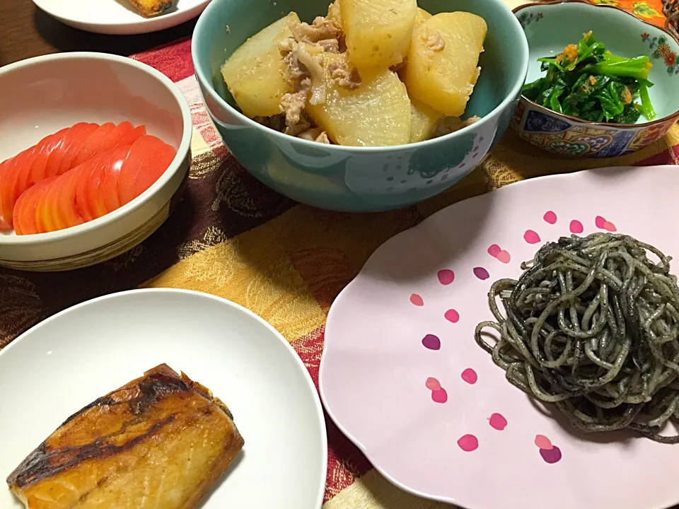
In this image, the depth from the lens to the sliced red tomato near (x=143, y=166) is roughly 43.8 cm.
